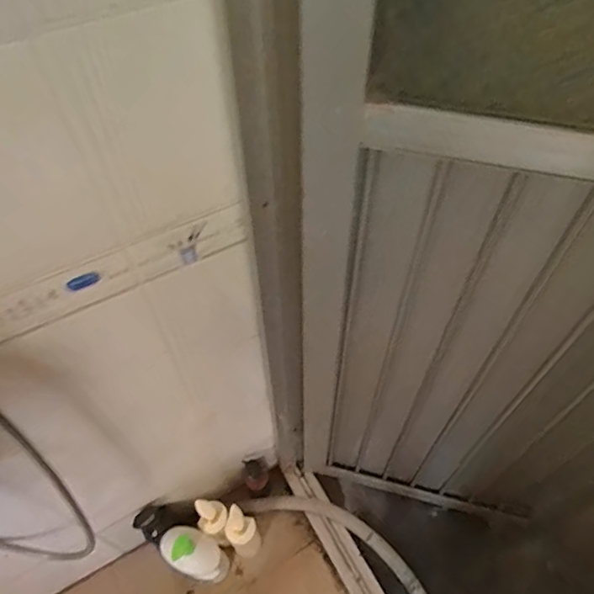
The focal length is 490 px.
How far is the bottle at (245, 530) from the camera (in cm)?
127.3
